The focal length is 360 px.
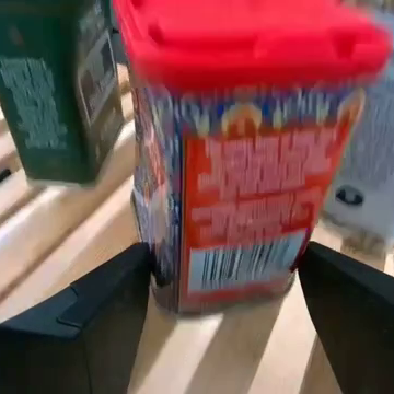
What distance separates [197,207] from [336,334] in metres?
0.05

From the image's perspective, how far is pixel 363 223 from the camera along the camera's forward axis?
0.422 ft

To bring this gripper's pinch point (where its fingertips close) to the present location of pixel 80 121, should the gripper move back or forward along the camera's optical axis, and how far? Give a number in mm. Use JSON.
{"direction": "forward", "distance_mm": 26}

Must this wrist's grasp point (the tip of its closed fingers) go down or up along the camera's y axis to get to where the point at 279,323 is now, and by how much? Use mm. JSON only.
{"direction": "down", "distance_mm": 20}

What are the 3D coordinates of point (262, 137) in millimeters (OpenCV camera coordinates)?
(12, -11, 66)

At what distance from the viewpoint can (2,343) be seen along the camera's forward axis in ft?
0.12

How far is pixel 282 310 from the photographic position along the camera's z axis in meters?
0.12

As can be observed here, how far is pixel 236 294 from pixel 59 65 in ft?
0.31

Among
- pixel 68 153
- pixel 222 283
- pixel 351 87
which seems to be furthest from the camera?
pixel 68 153

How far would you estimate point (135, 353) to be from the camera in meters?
0.09

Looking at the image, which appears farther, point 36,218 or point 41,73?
point 36,218

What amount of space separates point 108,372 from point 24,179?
11.9 centimetres

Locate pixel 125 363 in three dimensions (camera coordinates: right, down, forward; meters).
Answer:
(-0.016, 0.038, 0.080)

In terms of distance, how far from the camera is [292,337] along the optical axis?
0.11m

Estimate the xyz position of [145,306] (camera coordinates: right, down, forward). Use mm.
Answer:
(-14, 30, 96)

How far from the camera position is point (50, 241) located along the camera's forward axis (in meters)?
0.14

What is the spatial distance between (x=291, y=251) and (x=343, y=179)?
0.04 metres

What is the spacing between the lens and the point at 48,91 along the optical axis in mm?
123

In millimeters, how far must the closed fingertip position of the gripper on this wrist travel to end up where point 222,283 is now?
18

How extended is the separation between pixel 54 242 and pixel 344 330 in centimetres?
10.7

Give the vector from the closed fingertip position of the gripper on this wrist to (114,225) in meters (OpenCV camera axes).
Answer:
(-0.041, -0.008, 0.037)

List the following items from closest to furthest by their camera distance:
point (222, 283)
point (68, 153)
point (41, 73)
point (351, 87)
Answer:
point (351, 87) → point (222, 283) → point (41, 73) → point (68, 153)

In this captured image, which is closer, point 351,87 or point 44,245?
point 351,87

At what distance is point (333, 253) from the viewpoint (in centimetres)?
9.4

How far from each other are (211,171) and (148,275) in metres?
0.04

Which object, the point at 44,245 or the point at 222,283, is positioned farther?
the point at 44,245

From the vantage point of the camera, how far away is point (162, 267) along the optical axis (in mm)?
93
